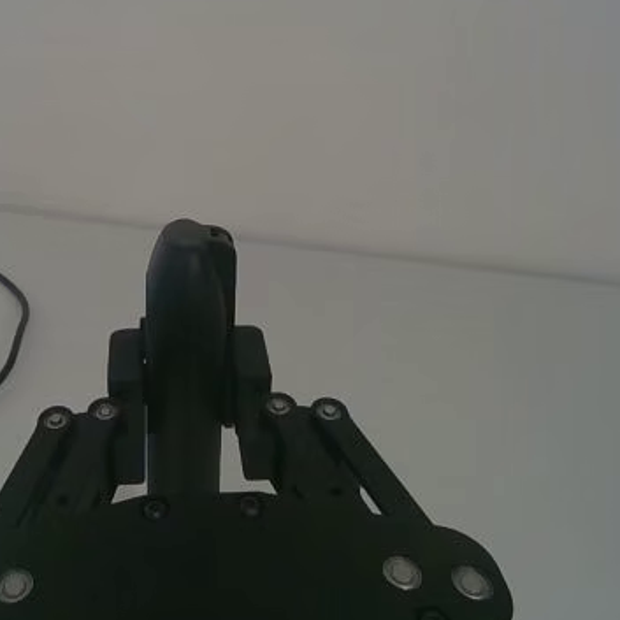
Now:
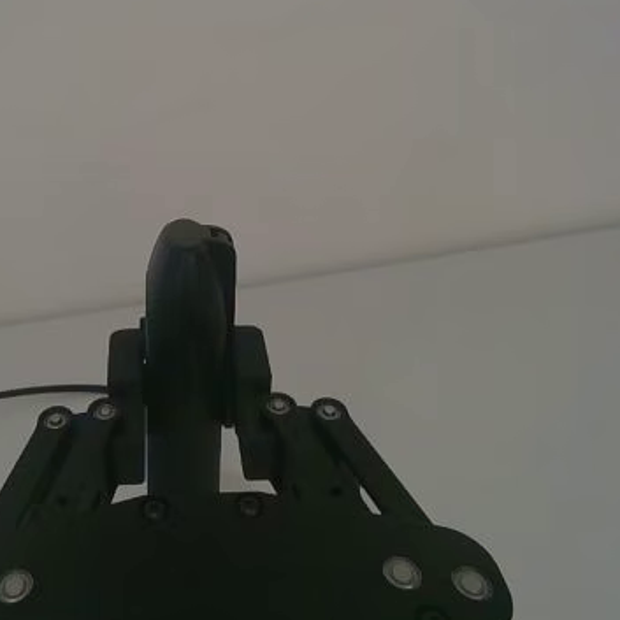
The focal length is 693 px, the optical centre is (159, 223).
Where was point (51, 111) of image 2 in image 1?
[7, 21]
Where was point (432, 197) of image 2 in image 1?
[286, 194]
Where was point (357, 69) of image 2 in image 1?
[258, 72]
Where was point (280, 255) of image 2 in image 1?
[155, 203]
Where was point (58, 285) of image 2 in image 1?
out of view
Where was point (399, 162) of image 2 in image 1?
[269, 157]
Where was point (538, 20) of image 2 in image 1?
[400, 81]
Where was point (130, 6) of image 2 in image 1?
out of view
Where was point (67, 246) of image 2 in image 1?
out of view
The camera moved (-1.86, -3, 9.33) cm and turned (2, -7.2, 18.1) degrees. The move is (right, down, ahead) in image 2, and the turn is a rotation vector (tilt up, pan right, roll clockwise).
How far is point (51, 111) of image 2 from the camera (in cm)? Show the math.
In image 1: (7, 21)
Lens distortion: small
With the camera's turn undone = (7, 21) rotated by (-2, 7.2, -18.1) degrees = (46, 93)
Disparity in y = 93 - 111 = -18 px
Pixels from centre = 93 - 223 = -130 px
Depth = (focal length × move down - pixels from centre × move ahead) / disparity = (693 × (-3) - (-130) × 9.33) / (-18) = (-2079 - (-1212.9)) / (-18) = -866.1 / (-18) = 48.1 cm
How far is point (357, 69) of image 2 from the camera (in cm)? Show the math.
In image 1: (258, 72)
Lens distortion: small
With the camera's turn undone = (258, 72) rotated by (-2, 7.2, -18.1) degrees = (297, 57)
Disparity in x = 297 - 357 = -60 px
Pixels from centre = 297 - 159 = 138 px
Depth = (focal length × move right - pixels from centre × move ahead) / disparity = (693 × (-1.86) - 138 × 9.33) / (-60) = (-1288.98 - 1287.54) / (-60) = -2576.52 / (-60) = 42.9 cm
